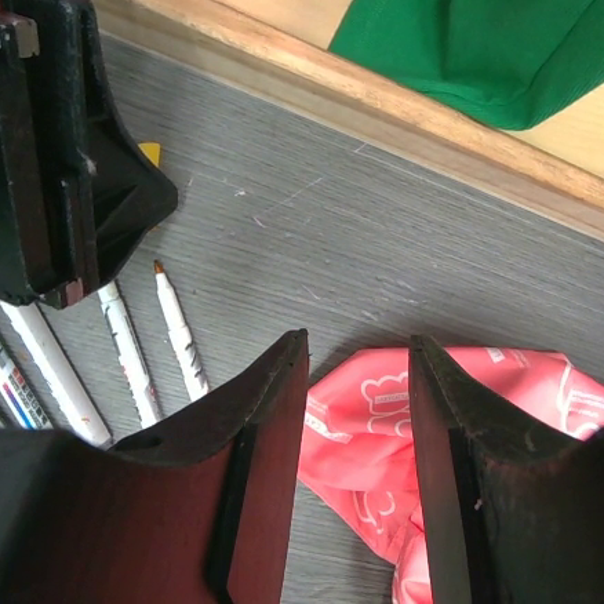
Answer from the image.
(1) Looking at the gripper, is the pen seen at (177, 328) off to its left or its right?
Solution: From what I can see, left.
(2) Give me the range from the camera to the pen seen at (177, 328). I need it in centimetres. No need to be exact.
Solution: The pen seen at (177, 328) sits about 27 centimeters away.
